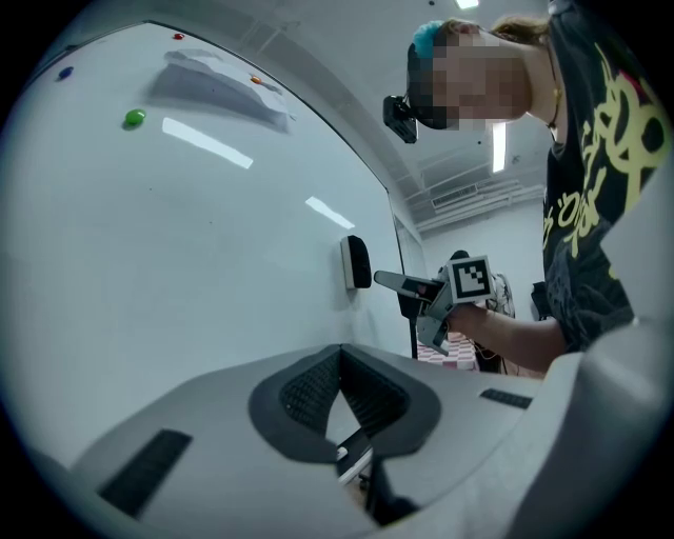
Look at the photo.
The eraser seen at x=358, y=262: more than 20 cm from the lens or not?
yep
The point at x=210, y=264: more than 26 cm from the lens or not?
nope
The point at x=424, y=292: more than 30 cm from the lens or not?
nope
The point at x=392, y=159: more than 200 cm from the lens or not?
yep
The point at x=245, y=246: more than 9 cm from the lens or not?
yep
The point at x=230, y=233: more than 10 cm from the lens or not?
yep
